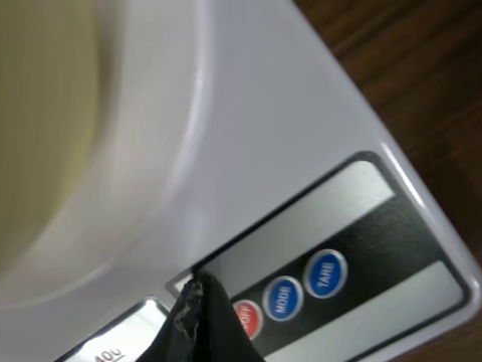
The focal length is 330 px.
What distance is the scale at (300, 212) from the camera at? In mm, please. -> 87 millimeters.
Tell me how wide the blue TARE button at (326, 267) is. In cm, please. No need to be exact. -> 1 centimeter.
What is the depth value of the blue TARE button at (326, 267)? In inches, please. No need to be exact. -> 4 inches.
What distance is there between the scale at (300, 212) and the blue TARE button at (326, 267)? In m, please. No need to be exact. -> 0.02 meters.
